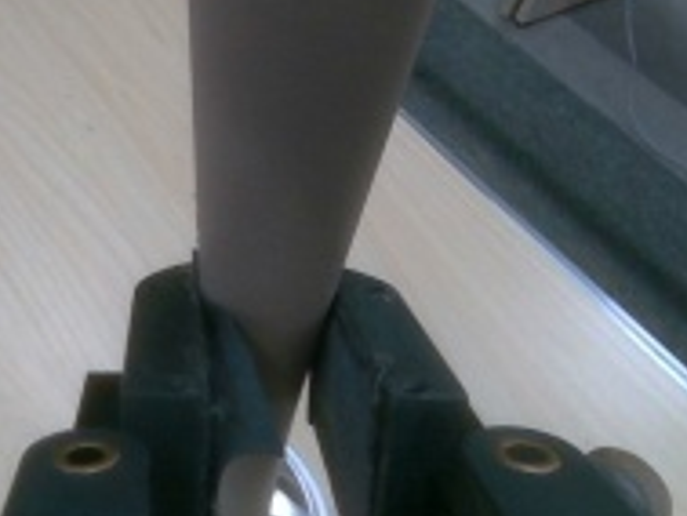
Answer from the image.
Looking at the surface at (270, 267) and the surface at (652, 510), what sits nearer the lens is the surface at (270, 267).
Looking at the surface at (521, 452) and the surface at (685, 212), what sits nearer the lens is the surface at (521, 452).
Looking at the surface at (681, 270) and the surface at (169, 365), what sits nearer the lens is the surface at (169, 365).
The camera is separated from the surface at (667, 238) by 62 inches.
The distance of the surface at (681, 270) from the surface at (169, 365) is about 61 inches.
